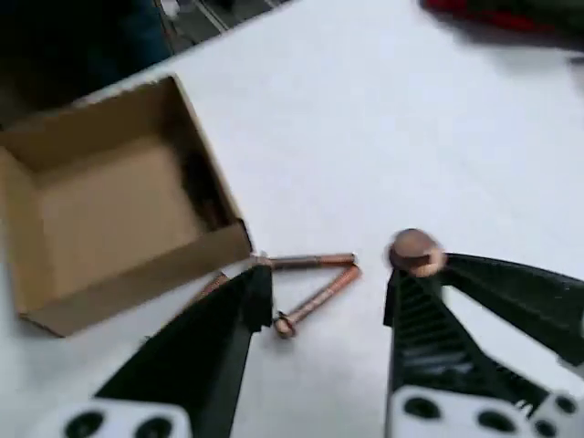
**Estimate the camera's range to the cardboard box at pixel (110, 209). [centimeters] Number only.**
36.8

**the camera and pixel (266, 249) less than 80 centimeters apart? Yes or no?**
Yes.

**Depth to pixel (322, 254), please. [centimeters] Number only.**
32.5

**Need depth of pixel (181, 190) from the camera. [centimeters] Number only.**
38.1

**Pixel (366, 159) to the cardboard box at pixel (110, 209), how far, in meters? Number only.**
0.233

